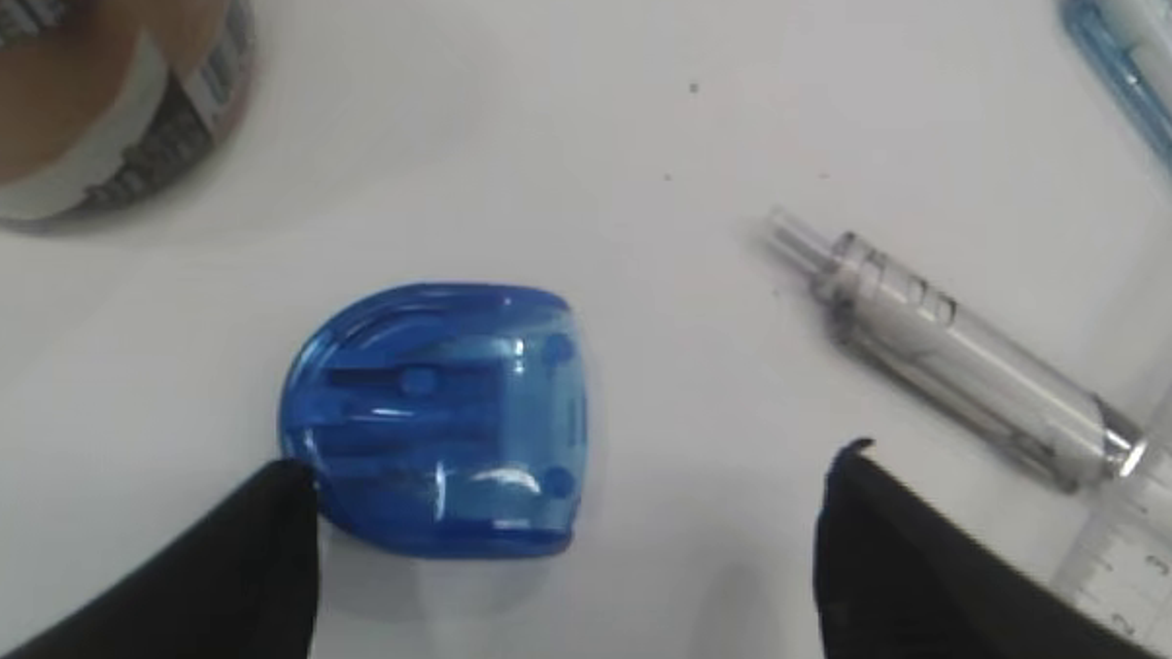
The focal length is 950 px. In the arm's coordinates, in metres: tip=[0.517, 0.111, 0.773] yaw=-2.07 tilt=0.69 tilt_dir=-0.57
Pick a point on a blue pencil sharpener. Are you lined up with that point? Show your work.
Blue pencil sharpener: pixel (444, 424)
Going straight down, the gripper lands at: (566, 526)
Offset right in the image ≈ -0.016 m
Offset up in the image ≈ 0.013 m
Image right, in the arm's axes = (cos(yaw), sin(yaw)) = (cos(-2.07), sin(-2.07)) = (-0.479, -0.878)
Image up, in the arm's axes = (-sin(yaw), cos(yaw)) = (0.878, -0.479)
Move = offset right · image right + offset up · image up = -0.016 · (-0.479, -0.878) + 0.013 · (0.878, -0.479) = (0.019, 0.008) m
Goal = tip + move = (0.517, 0.111) + (0.019, 0.008) = (0.536, 0.119) m
Length of the move = √(0.019² + 0.008²) = 0.021 m
Lined up (within 0.02 m)? 0.021 ≥ 0.02, so no
